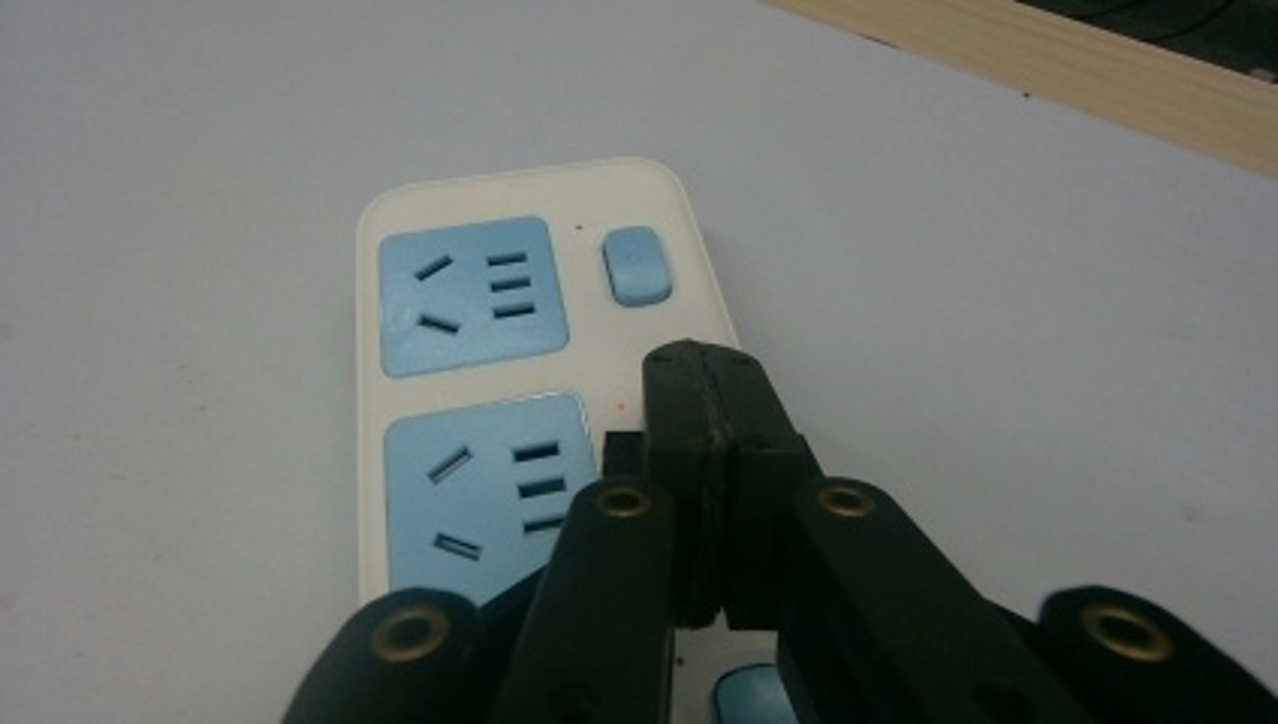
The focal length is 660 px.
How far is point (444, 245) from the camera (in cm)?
13.3
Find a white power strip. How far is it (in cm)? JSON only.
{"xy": [519, 393], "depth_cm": 11.7}
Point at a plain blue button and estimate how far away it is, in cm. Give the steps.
Location: (634, 263)
Endpoints: (607, 273), (668, 259)
Size in the image = √((668 − 607)² + (273 − 259)²) = 63 px
Physical size ≈ 1.3 cm
Distance = focal length × physical size / size in the image = 660 × 1.3 / 63 = 13.6 cm
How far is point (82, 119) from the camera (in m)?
0.19
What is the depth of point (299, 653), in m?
0.12
